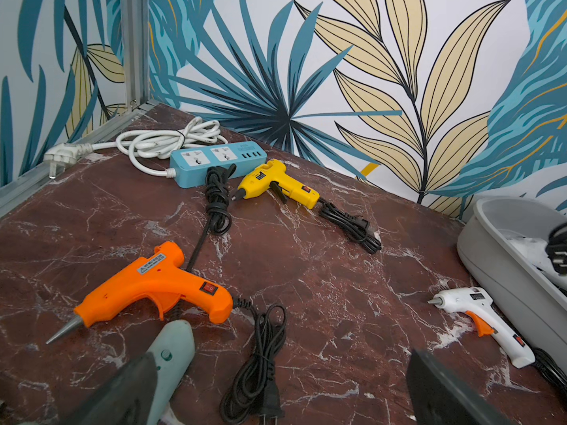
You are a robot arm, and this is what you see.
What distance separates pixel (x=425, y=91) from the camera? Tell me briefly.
Looks like 50.2 centimeters.
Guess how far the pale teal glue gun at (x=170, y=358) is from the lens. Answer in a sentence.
That's 21.7 centimeters.
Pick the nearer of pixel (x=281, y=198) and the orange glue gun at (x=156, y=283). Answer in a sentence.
It's the orange glue gun at (x=156, y=283).
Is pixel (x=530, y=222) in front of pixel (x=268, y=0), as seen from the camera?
no
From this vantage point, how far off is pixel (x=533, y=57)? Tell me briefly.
About 45.2 centimeters.
